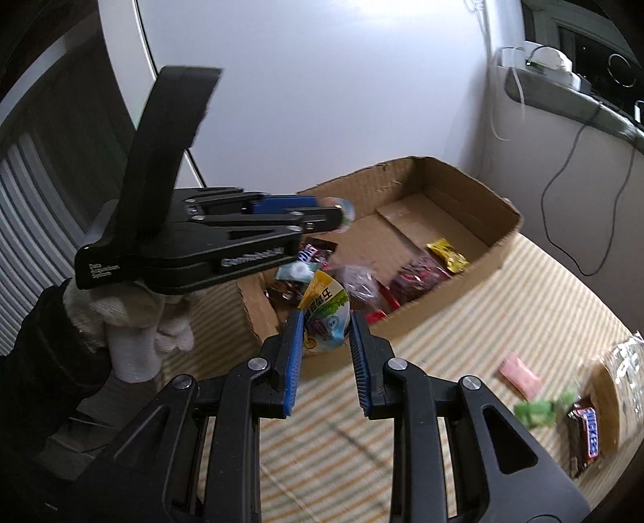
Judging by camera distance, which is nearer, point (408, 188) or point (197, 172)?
point (197, 172)

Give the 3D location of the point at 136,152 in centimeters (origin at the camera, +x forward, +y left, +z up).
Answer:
(6.5, 6.8, 3.7)

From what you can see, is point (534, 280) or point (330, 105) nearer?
point (534, 280)

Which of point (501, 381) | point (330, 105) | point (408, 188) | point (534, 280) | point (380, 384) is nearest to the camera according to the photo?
point (380, 384)

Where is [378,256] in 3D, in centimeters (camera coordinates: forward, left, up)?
(25.8, -5.9, -0.2)

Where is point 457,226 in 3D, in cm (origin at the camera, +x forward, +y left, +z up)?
(26.5, -16.0, 3.3)

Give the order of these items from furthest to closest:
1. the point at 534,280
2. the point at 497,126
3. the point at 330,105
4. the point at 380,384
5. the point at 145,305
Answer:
the point at 497,126 > the point at 330,105 > the point at 534,280 > the point at 145,305 > the point at 380,384

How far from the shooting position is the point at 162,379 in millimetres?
192

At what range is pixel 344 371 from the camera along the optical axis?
0.183 metres

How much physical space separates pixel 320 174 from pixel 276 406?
308mm

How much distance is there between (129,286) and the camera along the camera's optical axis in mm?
93

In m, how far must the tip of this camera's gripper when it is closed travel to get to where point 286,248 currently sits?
0.044

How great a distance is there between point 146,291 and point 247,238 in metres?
0.059

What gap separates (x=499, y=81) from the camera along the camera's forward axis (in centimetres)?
34.0

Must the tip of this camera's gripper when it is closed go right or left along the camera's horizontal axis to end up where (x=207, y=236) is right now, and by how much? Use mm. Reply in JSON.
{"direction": "left", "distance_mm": 52}

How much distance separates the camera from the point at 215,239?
101 mm

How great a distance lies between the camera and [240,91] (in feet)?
0.690

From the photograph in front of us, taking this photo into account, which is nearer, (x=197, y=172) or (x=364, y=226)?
(x=197, y=172)

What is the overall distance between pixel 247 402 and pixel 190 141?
9.4 centimetres

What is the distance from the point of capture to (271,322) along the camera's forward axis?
0.665ft

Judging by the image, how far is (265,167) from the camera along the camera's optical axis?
282 millimetres

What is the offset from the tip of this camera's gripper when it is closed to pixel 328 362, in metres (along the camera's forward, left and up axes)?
(0.033, -0.003, -0.040)

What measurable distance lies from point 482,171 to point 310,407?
65.0 centimetres

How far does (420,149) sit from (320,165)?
20.7cm

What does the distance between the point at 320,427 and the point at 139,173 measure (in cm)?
19.1

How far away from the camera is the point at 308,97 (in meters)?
0.253

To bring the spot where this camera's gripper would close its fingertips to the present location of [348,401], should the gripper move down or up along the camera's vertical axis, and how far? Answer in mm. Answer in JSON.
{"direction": "down", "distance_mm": 76}
